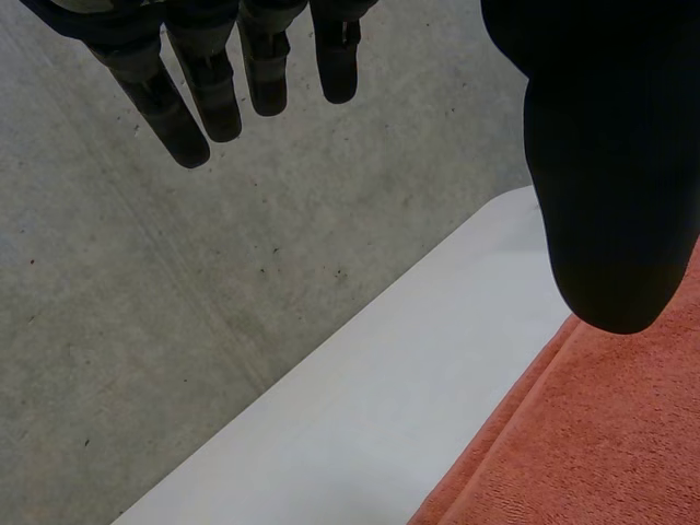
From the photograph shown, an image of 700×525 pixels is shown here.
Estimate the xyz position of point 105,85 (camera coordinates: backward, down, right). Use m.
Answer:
(-0.546, -0.232, -0.315)

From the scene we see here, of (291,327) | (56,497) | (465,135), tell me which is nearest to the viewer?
(56,497)

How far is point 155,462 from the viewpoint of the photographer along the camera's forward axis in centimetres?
56.2

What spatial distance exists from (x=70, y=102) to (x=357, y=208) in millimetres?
430

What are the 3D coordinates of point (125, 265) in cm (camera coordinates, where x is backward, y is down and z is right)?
(-55.1, -0.1, -29.1)

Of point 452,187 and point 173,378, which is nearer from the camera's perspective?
point 173,378

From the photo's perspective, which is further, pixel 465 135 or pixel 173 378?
pixel 465 135

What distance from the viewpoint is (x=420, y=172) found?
81.9 cm

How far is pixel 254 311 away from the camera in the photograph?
25.23 inches

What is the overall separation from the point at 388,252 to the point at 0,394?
1.888ft

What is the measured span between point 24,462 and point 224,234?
1.175 ft

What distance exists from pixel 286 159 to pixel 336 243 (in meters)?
0.158

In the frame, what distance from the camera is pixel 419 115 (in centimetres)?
82.1

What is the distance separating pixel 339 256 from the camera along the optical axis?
72.1 cm

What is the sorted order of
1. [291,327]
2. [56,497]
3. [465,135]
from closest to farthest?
[56,497] < [291,327] < [465,135]

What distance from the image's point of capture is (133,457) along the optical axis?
0.549 metres

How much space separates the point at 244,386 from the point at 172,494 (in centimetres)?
17.1

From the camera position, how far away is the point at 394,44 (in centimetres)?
79.1

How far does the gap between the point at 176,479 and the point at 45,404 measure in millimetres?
178

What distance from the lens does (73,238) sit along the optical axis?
52.2 centimetres

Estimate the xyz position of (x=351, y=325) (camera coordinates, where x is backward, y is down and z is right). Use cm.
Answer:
(-67.7, 9.3, 0.1)

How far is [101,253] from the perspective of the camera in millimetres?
537
